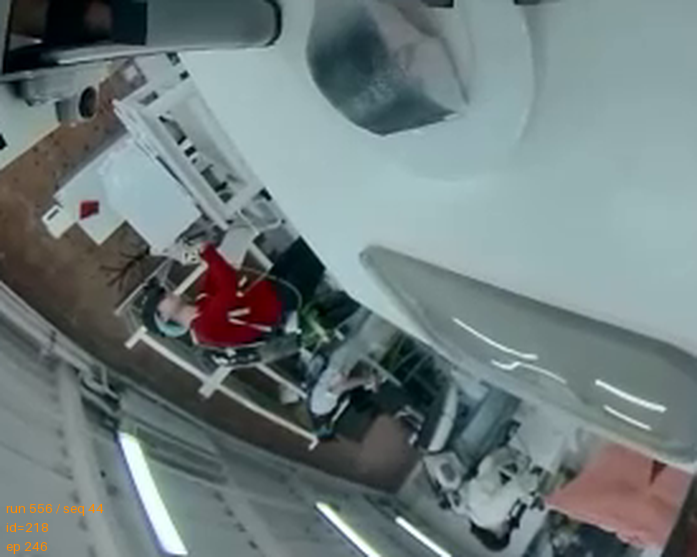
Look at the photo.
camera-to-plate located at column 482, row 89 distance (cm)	12.2
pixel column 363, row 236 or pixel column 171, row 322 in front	pixel column 363, row 236
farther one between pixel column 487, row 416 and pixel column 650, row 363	pixel column 487, row 416
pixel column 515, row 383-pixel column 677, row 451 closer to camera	pixel column 677, row 451
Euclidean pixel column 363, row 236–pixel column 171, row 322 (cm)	175.1
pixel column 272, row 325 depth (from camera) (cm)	210.9
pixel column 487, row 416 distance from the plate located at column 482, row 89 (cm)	243.7
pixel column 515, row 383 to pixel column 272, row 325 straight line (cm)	175.8
